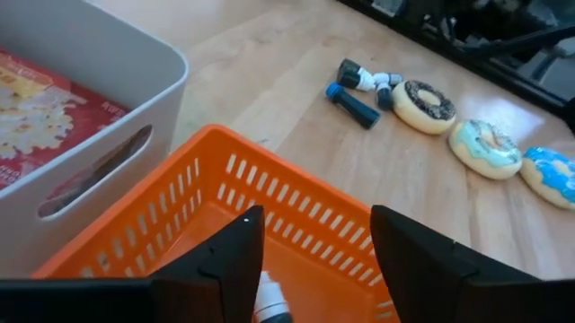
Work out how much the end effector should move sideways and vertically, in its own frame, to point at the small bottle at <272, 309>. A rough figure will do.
2cm to the left, then 7cm down.
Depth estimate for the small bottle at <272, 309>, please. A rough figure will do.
About 15cm.
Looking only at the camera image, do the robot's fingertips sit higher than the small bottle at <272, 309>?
Yes.
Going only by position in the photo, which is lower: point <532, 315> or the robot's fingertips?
Point <532, 315>.
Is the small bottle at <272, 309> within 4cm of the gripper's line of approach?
No.
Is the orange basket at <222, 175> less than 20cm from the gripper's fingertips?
Yes.
